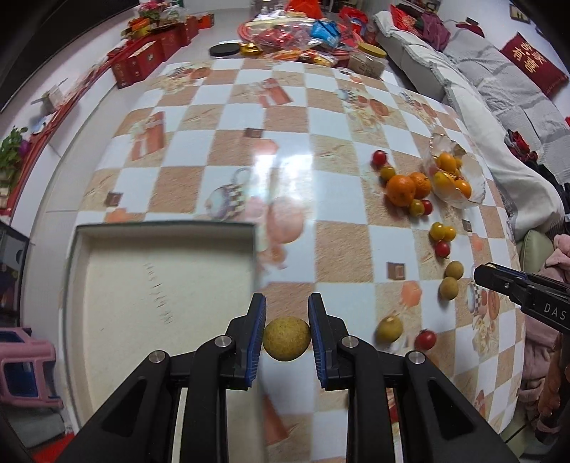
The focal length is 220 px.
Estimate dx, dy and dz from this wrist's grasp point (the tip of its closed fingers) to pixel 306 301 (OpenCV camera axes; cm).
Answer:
(1.8, 2.0, 7.0)

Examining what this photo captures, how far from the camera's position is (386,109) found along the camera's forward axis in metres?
0.325

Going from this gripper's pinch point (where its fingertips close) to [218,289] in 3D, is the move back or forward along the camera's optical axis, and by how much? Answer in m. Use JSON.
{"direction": "forward", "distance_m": 0.061}

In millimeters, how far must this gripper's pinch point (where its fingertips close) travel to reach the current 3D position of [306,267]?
84

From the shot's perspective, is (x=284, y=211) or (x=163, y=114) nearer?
(x=284, y=211)

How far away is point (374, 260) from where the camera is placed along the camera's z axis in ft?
0.728

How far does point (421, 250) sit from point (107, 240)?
37.1cm

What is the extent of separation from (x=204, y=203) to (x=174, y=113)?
0.614ft

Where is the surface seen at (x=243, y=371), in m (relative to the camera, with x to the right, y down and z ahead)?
(-0.015, 0.045, 0.067)

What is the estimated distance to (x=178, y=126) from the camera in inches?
10.18

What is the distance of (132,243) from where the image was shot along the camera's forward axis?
0.192 m

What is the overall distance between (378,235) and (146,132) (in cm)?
34.7

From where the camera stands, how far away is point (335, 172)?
0.834ft

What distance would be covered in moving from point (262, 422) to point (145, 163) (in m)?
0.326

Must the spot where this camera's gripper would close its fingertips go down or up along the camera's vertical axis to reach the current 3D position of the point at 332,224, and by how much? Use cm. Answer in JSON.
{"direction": "up", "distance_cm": 5.5}

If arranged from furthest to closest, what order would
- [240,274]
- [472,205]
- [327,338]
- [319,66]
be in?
[319,66], [472,205], [240,274], [327,338]

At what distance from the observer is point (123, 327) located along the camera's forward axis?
163 mm

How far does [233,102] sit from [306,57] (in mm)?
473

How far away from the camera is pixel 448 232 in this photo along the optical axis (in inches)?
9.04

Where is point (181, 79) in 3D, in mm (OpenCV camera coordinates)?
(-203, -313, 298)

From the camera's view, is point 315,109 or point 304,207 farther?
point 315,109

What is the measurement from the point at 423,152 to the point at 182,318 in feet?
1.353

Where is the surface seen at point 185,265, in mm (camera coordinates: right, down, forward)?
(-97, 21, 194)

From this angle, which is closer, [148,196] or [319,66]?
[148,196]

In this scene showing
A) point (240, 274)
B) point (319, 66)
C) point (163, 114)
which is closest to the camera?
point (240, 274)

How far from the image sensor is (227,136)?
0.258 meters

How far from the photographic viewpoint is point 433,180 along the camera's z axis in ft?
0.820
